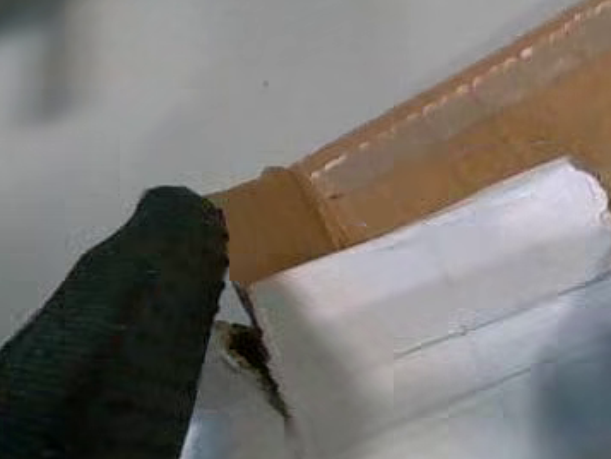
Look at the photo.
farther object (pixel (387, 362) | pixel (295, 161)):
pixel (295, 161)
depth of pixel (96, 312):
7.2 cm
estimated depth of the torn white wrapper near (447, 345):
9.6 cm
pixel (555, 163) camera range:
10.0 cm
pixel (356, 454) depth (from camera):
9.3 cm
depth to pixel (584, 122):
11.2 cm
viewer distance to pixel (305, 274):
10.2 cm
